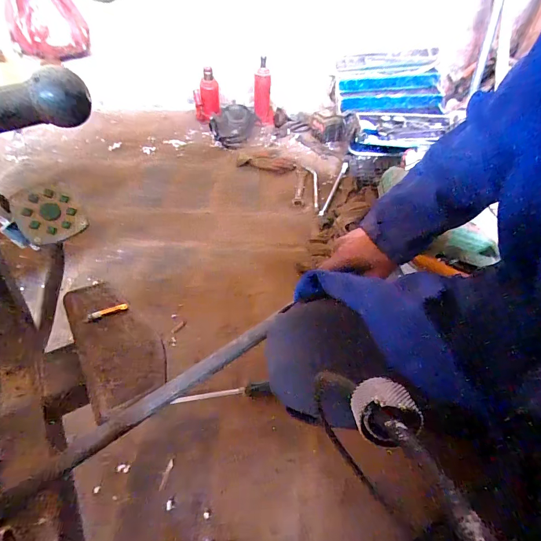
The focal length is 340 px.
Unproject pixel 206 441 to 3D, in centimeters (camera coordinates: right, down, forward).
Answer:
(-11.3, 30.3, 60.1)

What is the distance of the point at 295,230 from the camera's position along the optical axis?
41.95 inches

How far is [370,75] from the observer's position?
1679mm

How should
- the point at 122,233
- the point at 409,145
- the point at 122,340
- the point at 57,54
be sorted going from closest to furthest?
the point at 122,340, the point at 122,233, the point at 409,145, the point at 57,54

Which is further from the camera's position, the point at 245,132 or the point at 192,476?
the point at 245,132

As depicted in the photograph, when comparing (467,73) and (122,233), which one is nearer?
(122,233)

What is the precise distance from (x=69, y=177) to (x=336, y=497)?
1403mm

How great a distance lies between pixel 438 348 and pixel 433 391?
0.042m

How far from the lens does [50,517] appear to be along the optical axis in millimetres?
309

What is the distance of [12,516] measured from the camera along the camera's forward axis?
0.299 metres

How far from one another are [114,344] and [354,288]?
0.299 m

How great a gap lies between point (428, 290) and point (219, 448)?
1.502ft

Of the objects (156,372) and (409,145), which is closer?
(156,372)

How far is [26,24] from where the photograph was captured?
1263 millimetres

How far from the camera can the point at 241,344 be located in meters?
0.399

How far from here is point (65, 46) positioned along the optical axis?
134.2 centimetres

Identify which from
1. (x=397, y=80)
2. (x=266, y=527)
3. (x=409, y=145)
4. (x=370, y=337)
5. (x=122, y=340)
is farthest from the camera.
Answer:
(x=397, y=80)

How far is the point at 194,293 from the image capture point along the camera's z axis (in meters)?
0.849

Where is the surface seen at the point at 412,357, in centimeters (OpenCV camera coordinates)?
(14.5, 8.9, 34.8)

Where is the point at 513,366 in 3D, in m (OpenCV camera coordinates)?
(0.224, 0.089, 0.314)

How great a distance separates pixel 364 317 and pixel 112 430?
0.919 feet

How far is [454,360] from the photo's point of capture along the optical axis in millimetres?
333

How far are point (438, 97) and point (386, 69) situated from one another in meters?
0.293
